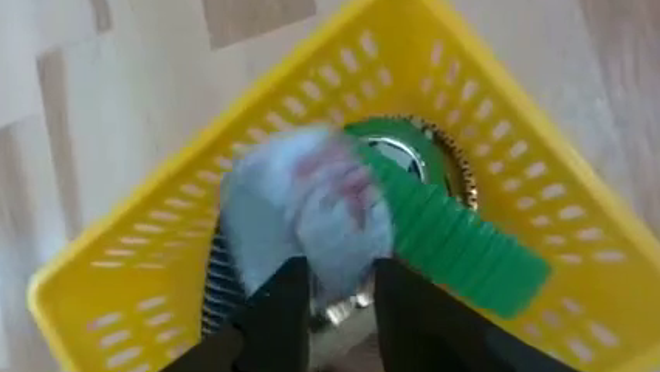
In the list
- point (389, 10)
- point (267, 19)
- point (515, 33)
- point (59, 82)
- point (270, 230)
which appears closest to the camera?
point (270, 230)

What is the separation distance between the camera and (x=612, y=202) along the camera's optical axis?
11.6cm

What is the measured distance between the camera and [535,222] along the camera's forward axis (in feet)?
0.505

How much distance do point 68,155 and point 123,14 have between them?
0.067m

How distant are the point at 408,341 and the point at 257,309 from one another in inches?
0.97

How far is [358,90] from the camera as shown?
0.544 feet

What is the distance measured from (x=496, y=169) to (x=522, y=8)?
62mm

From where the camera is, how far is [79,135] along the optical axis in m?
0.215

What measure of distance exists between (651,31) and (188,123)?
16.7 centimetres

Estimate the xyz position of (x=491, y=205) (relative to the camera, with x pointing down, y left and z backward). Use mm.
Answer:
(7, -54, -172)

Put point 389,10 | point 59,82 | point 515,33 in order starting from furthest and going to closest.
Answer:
1. point 59,82
2. point 515,33
3. point 389,10

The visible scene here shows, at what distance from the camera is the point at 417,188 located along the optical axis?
119 mm

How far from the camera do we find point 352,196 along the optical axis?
11.5 cm

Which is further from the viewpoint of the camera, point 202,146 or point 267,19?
point 267,19

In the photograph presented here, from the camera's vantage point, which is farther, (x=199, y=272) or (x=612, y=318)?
(x=199, y=272)

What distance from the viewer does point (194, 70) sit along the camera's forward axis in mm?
205

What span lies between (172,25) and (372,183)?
0.136 meters

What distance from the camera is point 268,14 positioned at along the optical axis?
19.9 centimetres

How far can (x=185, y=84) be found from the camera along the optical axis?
0.673 ft

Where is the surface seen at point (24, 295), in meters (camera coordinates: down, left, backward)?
(0.050, 0.139, -0.218)

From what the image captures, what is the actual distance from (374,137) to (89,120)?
5.20 inches

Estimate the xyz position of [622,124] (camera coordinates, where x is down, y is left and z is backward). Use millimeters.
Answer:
(-20, -94, -169)

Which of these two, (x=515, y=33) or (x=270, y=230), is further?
(x=515, y=33)
